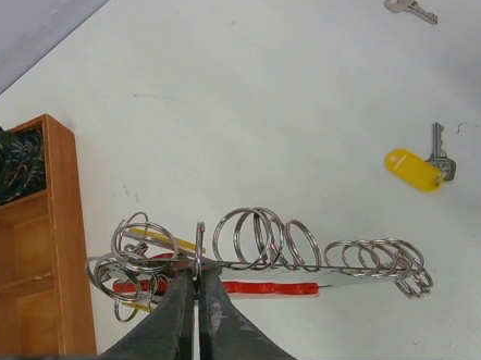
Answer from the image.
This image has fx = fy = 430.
Given a maximum jaw aperture of 1 centimetre, is the yellow tag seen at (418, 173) narrow enough to be grasped between the jaws?
A: No
B: Yes
A
Is it left or right that the yellow tag needs to move in order to be horizontally centred in the image?
A: right
B: left
B
Pick right or left: which way should the silver key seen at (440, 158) move to be centred horizontally in this photo?
A: right
B: left
B
